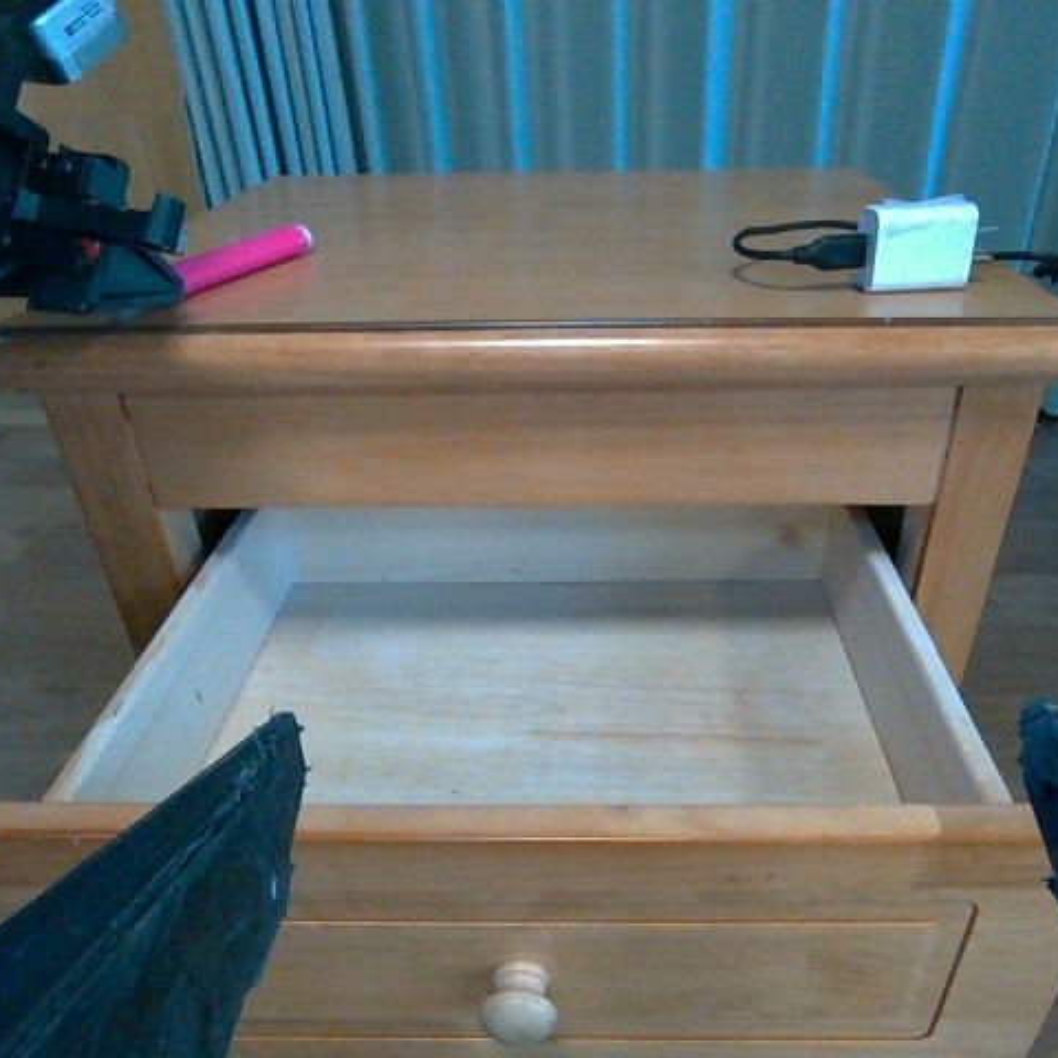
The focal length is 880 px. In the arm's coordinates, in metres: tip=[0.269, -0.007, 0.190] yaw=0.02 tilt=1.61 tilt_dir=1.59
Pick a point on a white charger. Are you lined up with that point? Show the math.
White charger: at (915, 243)
Going straight down, the gripper lands: below the image
Offset right in the image ≈ 0.142 m
Offset up in the image ≈ 0.327 m
Image right, in the arm's axes = (cos(yaw), sin(yaw)) = (cos(0.02), sin(0.02)) = (1.000, 0.020)
Image up, in the arm's axes = (-sin(yaw), cos(yaw)) = (-0.020, 1.000)
Move = offset right × image right + offset up × image up = 0.142 × (1.000, 0.020) + 0.327 × (-0.020, 1.000) = (0.135, 0.330) m
New position = tip + move = (0.269, -0.007) + (0.135, 0.330) = (0.404, 0.323) m
Distance to move = √(0.135² + 0.330²) = 0.357 m
Lined up (within 0.02 m)? 0.357 ≥ 0.02, so no
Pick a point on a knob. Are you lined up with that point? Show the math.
Knob: at (516, 1003)
Going straight down, the gripper lands: below the image
Offset right in the image ≈ -0.034 m
Offset up in the image ≈ 0.099 m
Image right, in the arm's axes = (cos(yaw), sin(yaw)) = (cos(0.02), sin(0.02)) = (1.000, 0.020)
Image up, in the arm's axes = (-sin(yaw), cos(yaw)) = (-0.020, 1.000)
Move = offset right × image right + offset up × image up = -0.034 × (1.000, 0.020) + 0.099 × (-0.020, 1.000) = (-0.036, 0.098) m
New position = tip + move = (0.269, -0.007) + (-0.036, 0.098) = (0.233, 0.091) m
Distance to move = √((-0.036)² + 0.098²) = 0.104 m
Lined up (within 0.02 m)? 0.104 ≥ 0.02, so no
